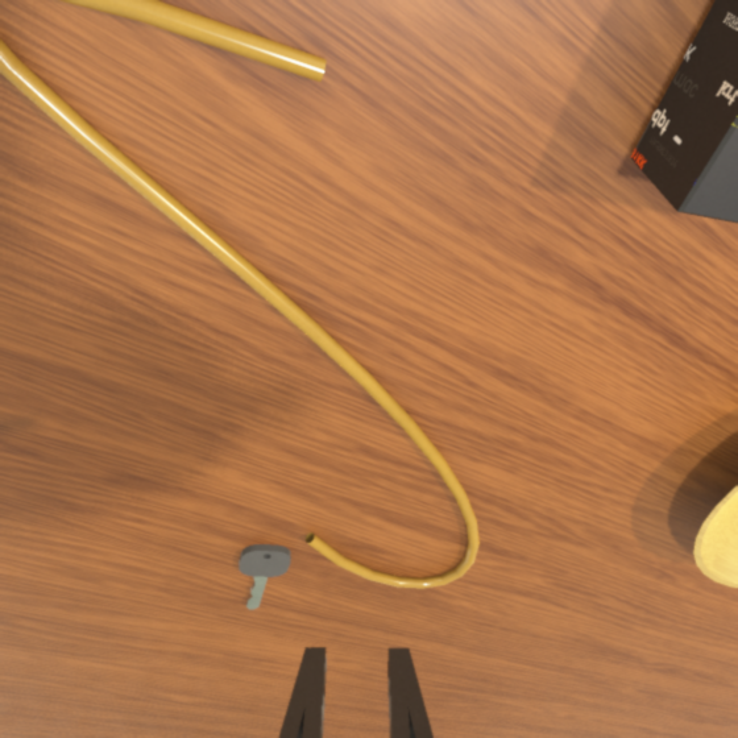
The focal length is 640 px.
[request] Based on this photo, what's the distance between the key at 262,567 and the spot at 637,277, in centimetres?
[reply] 20.1 cm
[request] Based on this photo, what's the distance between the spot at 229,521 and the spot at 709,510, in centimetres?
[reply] 22.3 cm
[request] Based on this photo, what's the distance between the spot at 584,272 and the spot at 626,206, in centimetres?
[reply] 2.3 cm
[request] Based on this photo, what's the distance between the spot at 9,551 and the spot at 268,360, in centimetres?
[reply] 15.5 cm
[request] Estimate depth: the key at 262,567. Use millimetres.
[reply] 293 mm
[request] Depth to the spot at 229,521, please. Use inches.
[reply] 10.7 in
